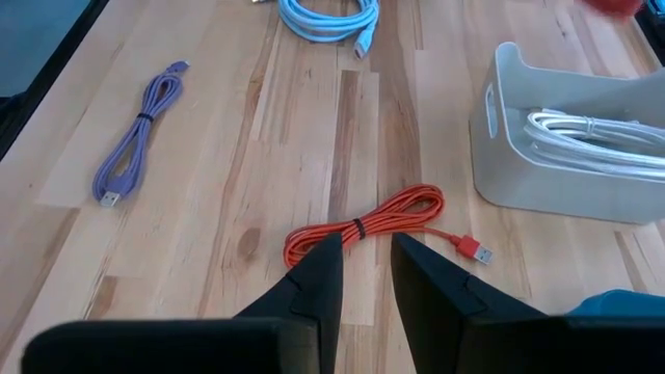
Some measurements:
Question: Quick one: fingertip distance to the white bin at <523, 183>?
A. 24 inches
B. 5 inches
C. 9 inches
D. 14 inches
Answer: C

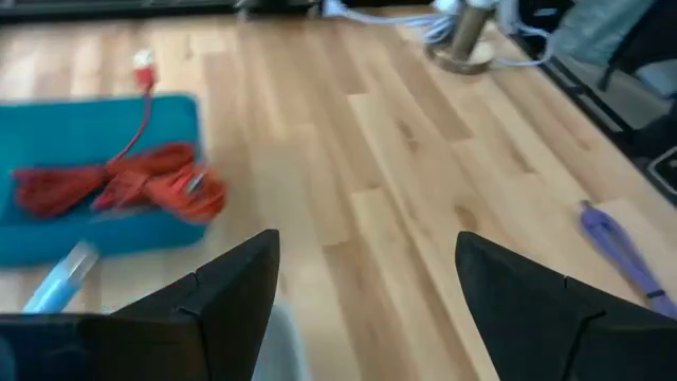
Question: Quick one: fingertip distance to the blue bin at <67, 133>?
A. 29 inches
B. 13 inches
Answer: B

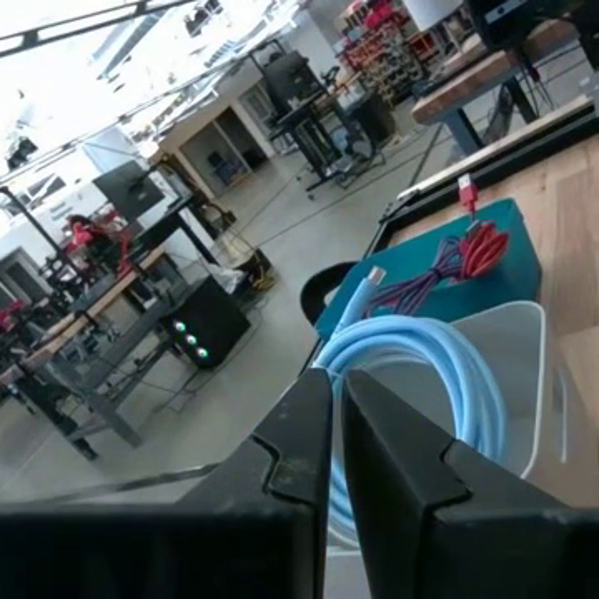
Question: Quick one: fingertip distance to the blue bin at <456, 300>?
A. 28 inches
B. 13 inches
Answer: B

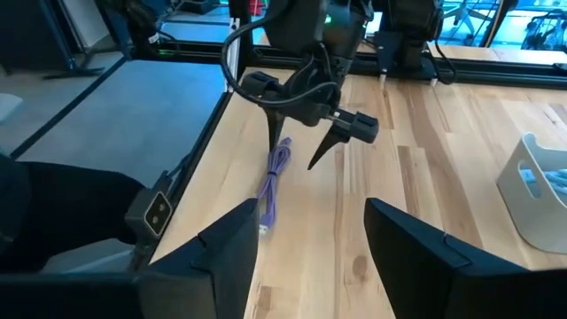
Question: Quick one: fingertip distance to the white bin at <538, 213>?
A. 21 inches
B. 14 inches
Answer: B

